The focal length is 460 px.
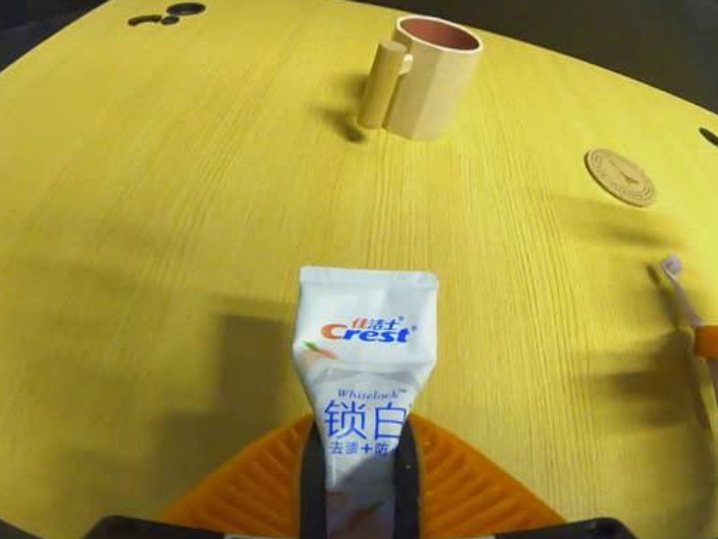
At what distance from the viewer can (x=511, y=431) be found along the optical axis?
0.236 meters

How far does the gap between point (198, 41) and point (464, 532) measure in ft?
1.716

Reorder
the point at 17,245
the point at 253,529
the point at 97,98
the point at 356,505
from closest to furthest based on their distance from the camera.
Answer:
the point at 253,529 < the point at 356,505 < the point at 17,245 < the point at 97,98

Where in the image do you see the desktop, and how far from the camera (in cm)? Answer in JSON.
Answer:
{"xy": [57, 241], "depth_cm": 24.6}

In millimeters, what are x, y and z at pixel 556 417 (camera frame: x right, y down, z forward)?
(118, 105, 246)

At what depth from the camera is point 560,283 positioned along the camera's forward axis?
12.20 inches

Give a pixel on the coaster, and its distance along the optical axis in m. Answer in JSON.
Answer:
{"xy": [622, 175], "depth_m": 0.412}

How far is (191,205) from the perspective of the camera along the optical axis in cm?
28.6

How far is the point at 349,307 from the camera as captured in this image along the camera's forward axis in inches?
5.56

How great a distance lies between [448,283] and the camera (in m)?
0.291

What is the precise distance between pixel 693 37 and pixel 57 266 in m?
0.820

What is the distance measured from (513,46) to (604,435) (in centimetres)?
59.7

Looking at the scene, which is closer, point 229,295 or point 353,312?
point 353,312

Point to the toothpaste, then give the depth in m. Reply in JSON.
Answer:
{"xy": [364, 369], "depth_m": 0.130}

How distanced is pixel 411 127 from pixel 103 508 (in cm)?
37.7

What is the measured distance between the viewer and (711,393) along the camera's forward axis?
0.890ft

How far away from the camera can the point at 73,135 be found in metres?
0.302

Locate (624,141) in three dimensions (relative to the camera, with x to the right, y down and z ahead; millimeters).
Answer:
(320, -167, 459)

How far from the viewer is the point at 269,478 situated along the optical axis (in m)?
0.100

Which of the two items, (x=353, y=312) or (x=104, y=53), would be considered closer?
(x=353, y=312)

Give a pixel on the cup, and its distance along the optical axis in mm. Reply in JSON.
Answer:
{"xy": [432, 76], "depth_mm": 321}
